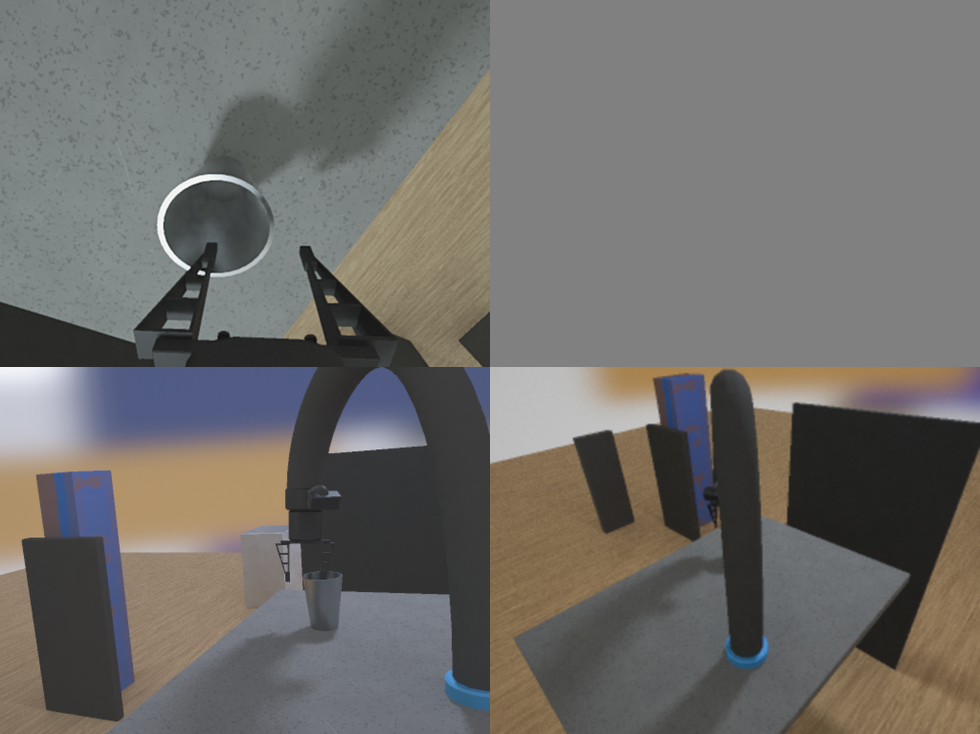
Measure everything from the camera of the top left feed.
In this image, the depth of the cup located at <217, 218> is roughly 21.8 centimeters.
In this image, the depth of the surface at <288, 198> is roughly 25.1 centimeters.
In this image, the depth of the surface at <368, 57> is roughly 20.9 centimeters.
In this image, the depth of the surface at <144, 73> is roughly 20.6 centimeters.
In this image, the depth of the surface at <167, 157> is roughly 23.2 centimeters.
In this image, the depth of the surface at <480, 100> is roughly 87.9 centimeters.
